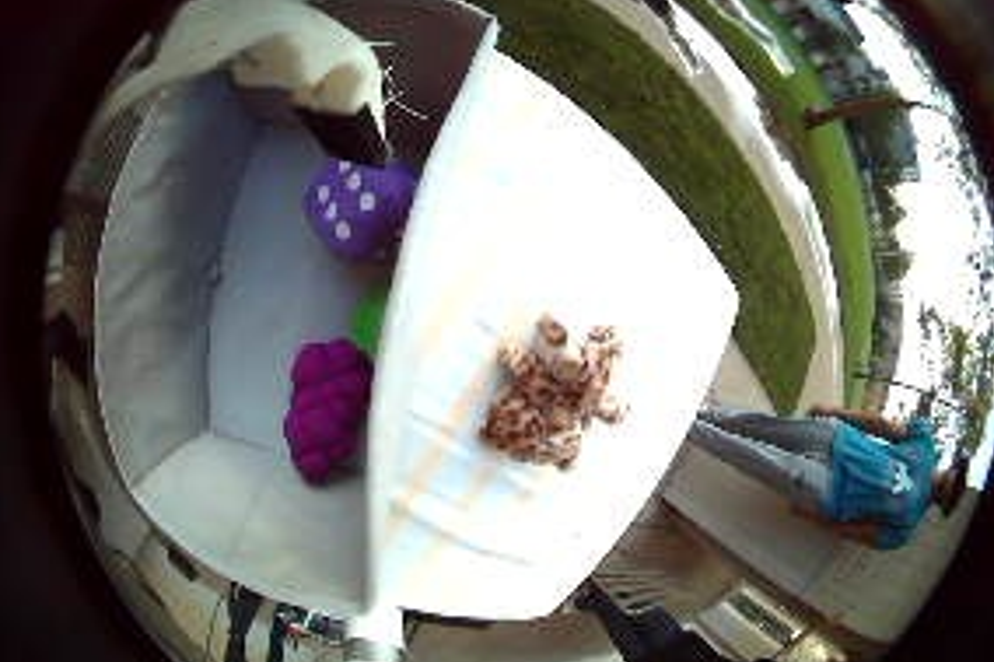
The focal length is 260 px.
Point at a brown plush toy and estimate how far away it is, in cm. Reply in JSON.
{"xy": [537, 418], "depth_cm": 21.1}
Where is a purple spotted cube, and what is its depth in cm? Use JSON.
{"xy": [355, 204], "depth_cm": 13.1}
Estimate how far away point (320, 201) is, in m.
0.135
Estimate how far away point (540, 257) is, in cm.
26.5
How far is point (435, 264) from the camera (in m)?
0.231
